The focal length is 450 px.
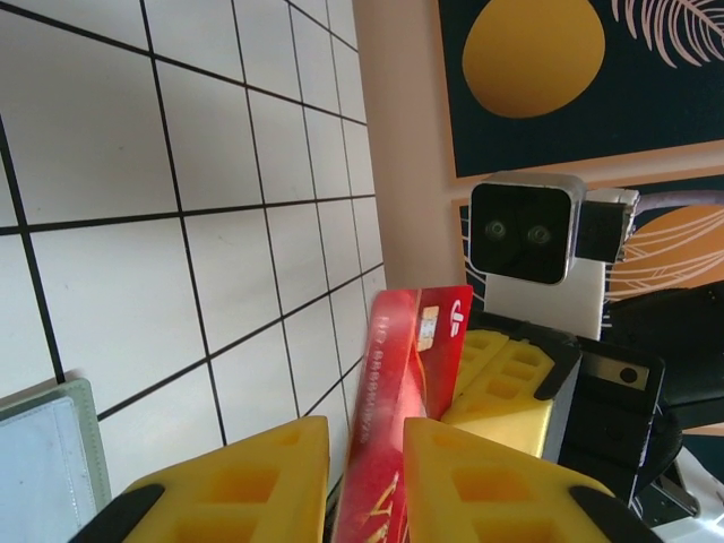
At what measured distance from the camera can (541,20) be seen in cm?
59.5

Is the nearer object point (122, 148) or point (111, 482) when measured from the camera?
point (111, 482)

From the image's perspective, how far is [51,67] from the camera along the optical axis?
21.8cm

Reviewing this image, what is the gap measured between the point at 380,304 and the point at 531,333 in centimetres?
10.5

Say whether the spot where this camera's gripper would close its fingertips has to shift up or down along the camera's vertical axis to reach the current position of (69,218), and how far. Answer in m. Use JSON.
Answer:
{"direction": "up", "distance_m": 0.062}

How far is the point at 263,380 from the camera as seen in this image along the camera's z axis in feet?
1.20

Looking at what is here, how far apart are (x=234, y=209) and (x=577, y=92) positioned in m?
0.50

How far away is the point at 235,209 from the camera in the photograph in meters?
0.35

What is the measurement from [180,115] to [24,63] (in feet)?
0.32

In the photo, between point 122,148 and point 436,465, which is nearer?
point 436,465

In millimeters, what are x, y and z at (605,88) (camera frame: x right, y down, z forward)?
(324, -244, 583)

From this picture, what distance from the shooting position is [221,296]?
0.33 metres

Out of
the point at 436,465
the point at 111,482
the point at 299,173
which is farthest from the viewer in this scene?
the point at 299,173

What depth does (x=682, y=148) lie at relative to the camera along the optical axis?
22.28 inches

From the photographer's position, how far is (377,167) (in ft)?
2.24

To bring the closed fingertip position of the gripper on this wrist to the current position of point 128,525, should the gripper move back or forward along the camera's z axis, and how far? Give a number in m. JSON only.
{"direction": "back", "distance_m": 0.037}

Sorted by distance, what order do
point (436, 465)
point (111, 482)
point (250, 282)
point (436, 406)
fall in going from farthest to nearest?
1. point (250, 282)
2. point (111, 482)
3. point (436, 406)
4. point (436, 465)

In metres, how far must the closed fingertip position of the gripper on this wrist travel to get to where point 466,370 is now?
0.07

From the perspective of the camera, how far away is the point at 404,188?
0.69m

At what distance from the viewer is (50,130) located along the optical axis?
21.6cm

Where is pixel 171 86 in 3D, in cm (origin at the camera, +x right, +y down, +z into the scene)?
(-12.4, -12.3, 29.2)

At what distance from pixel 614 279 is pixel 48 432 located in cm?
63.8

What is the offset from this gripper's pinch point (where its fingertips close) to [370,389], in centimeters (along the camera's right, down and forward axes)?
(0.1, -1.0, 0.1)

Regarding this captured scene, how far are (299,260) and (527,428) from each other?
0.33 metres

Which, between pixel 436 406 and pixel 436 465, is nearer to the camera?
pixel 436 465

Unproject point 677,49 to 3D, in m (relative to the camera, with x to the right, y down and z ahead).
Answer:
(0.395, -0.280, 0.552)

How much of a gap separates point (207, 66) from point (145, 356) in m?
0.21
